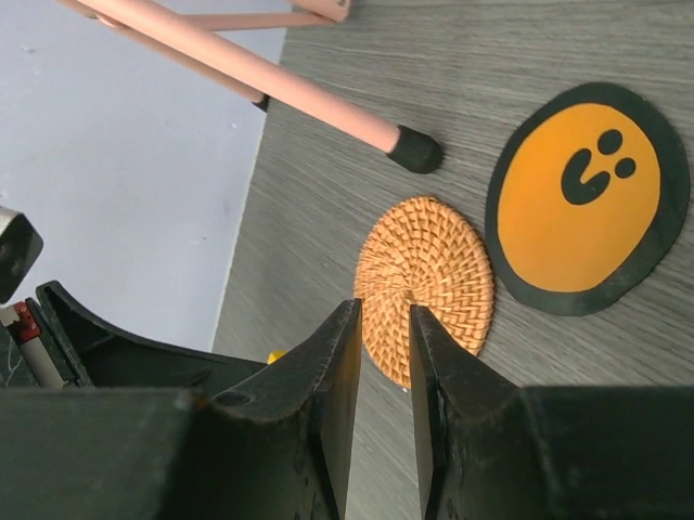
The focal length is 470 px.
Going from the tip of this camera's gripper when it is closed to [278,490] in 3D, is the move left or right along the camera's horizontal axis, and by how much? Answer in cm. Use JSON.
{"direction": "left", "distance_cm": 1.9}

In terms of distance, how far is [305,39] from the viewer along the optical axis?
0.362 m

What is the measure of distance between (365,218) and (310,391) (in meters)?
0.214

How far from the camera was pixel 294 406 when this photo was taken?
0.224 ft

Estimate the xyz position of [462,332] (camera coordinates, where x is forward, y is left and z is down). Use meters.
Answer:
(0.215, -0.054, 0.034)

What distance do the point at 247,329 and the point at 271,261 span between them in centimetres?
6.9

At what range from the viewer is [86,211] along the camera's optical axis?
0.432 metres

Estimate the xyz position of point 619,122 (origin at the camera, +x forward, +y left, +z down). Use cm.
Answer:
(16.5, -10.1, -5.1)

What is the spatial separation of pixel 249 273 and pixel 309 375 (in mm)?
331

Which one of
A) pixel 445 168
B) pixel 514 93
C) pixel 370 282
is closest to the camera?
pixel 514 93

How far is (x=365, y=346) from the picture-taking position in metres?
0.269

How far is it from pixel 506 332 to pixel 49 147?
387 millimetres

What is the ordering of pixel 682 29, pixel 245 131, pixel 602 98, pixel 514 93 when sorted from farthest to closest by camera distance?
pixel 245 131, pixel 514 93, pixel 602 98, pixel 682 29

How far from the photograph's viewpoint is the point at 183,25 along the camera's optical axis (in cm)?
19.6

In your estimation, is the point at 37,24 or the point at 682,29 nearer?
the point at 682,29

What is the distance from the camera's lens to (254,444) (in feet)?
0.155

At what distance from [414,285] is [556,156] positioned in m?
0.094

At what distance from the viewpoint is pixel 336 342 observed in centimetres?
10.8

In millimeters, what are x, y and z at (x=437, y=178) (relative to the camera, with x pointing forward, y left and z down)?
(241, -47, -43)

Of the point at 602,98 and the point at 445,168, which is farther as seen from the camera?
the point at 445,168

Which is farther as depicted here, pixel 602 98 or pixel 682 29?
pixel 602 98

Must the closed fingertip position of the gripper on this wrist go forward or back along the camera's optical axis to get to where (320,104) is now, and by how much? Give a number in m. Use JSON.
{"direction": "forward", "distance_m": 0.066}

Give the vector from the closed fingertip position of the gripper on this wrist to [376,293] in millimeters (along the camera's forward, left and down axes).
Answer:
(117, -6, 1)

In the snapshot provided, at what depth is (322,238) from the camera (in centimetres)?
32.4

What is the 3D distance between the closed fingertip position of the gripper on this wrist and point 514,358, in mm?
82

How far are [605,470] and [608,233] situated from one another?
0.160 metres

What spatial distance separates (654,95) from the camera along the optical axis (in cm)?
15.7
